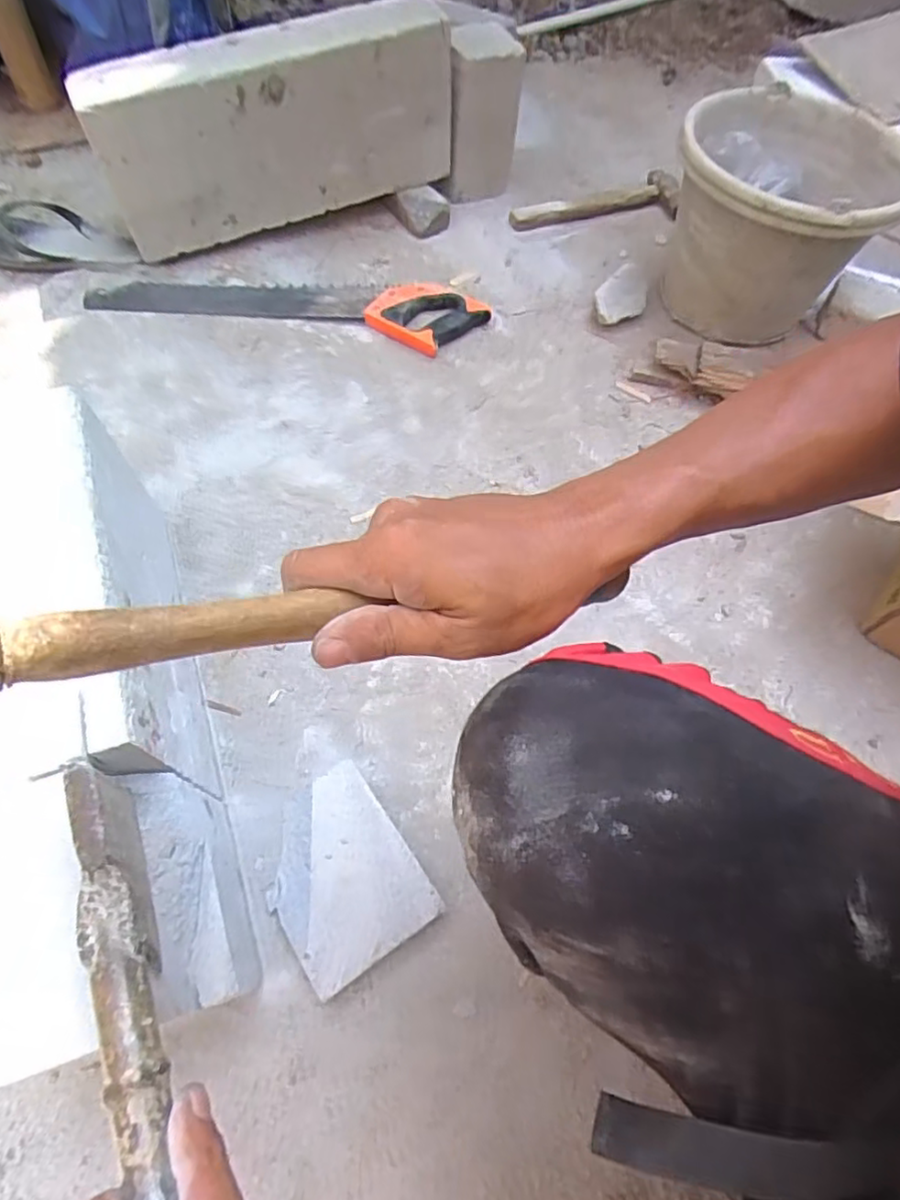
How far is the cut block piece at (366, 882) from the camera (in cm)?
55.1
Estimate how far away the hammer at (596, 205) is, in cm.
104.9
